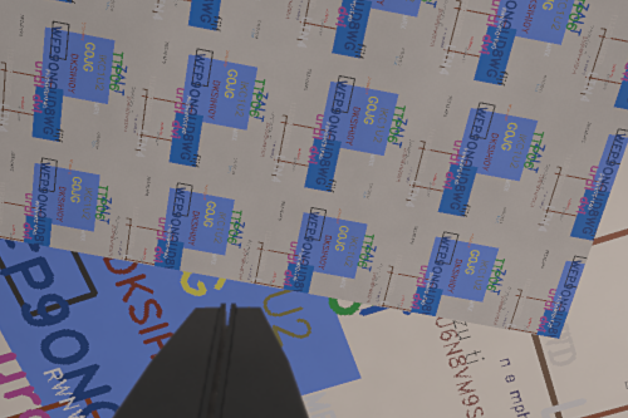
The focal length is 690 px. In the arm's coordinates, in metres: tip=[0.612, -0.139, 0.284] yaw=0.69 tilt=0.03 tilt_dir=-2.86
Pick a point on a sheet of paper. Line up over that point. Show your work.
Sheet of paper: pixel (295, 42)
Going straight down, the gripper lands at: (280, 82)
Offset right in the picture ≈ 0.006 m
Offset up in the picture ≈ 0.017 m
Picture right, in the arm's axes = (cos(yaw), sin(yaw)) = (cos(0.69), sin(0.69)) = (0.771, 0.637)
Picture up, in the arm's axes = (-sin(yaw), cos(yaw)) = (-0.637, 0.771)
Move = offset right · picture right + offset up · picture up = 0.006 · (0.771, 0.637) + 0.017 · (-0.637, 0.771) = (-0.006, 0.017) m
Target = tip + move = (0.612, -0.139) + (-0.006, 0.017) = (0.606, -0.122) m
Distance to move = √((-0.006)² + 0.017²) = 0.018 m
Lined up before the move (within 0.02 m)? 0.018 < 0.02, so yes
